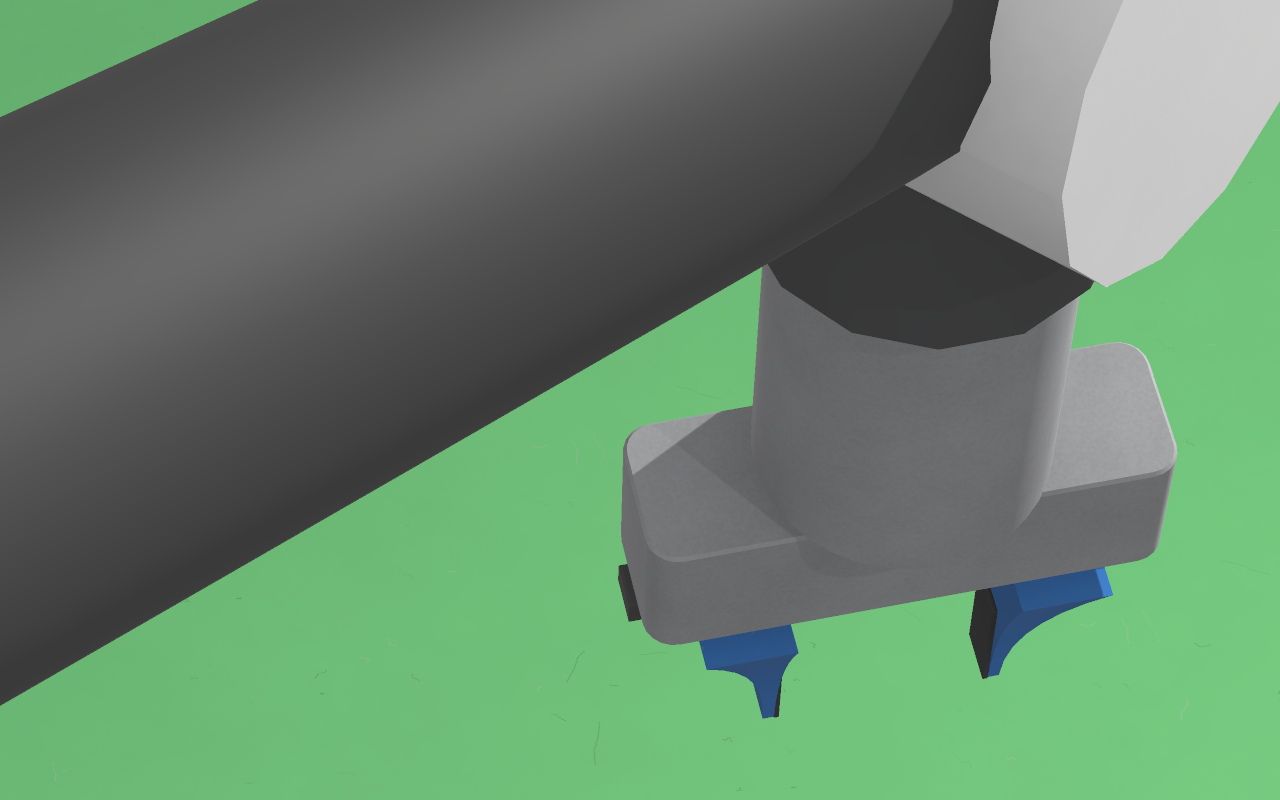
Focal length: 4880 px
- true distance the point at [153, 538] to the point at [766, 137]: 12.0 cm
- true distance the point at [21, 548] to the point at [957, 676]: 175.1 cm
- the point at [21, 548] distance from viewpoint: 54.0 cm
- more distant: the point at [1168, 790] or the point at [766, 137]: The point at [1168, 790]
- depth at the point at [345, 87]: 59.2 cm
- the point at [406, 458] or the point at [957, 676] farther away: The point at [957, 676]
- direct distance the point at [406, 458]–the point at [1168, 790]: 165.8 cm
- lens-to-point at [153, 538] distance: 55.8 cm
